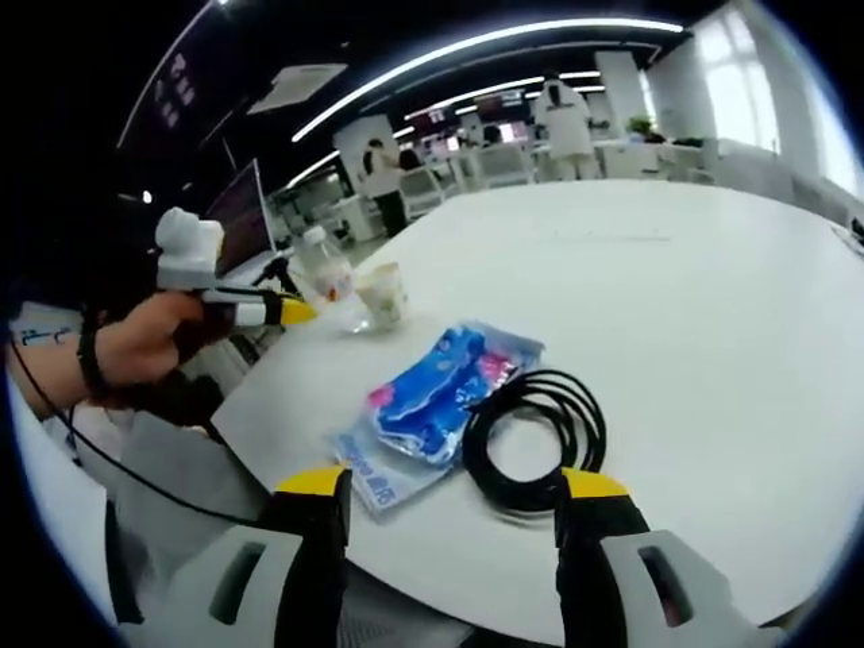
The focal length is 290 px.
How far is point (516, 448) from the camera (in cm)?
21.5
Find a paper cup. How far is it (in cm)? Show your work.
Position in the image: (380, 289)
Edges: (366, 305), (403, 287)
Apparent size = √((403 − 366)² + (305 − 287)²) = 41 px
Actual size ≈ 5.6 cm
Distance = focal length × actual size ÷ apparent size = 290 × 5.6 ÷ 41 = 39.6 cm
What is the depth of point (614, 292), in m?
0.33
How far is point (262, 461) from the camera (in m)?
0.28
